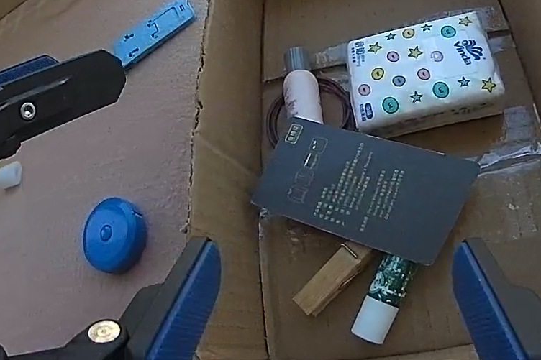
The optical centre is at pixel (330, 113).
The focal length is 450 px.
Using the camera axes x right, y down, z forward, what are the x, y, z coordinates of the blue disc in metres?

(-0.128, 0.063, 0.231)

